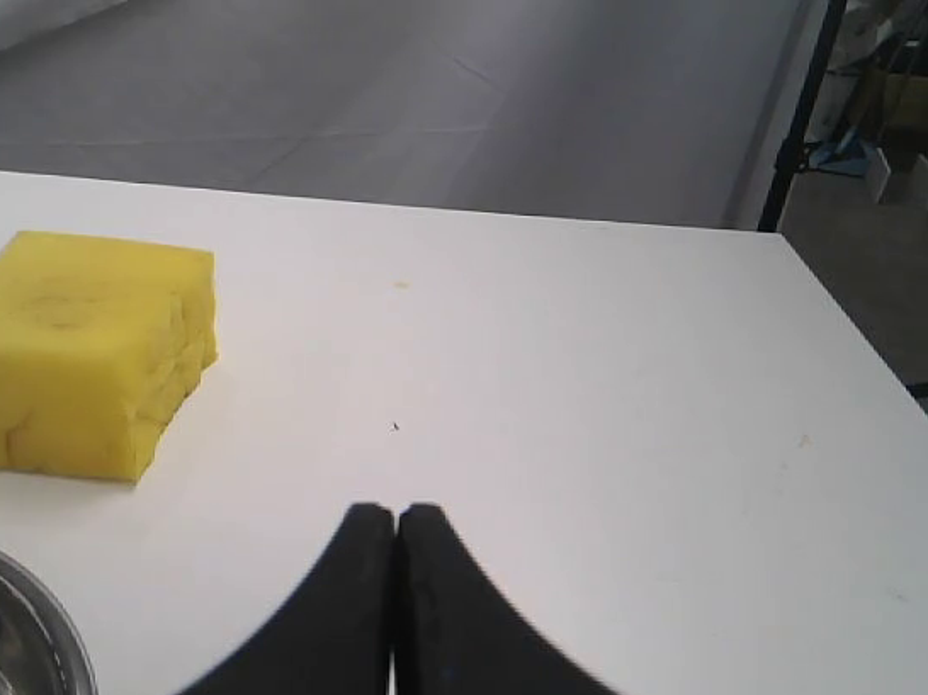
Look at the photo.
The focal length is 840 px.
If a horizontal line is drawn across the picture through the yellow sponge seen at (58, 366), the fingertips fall below it.
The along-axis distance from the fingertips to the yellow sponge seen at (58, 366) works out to 24.2cm.
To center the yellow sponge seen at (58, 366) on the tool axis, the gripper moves 13.9cm left and 5.0cm down.
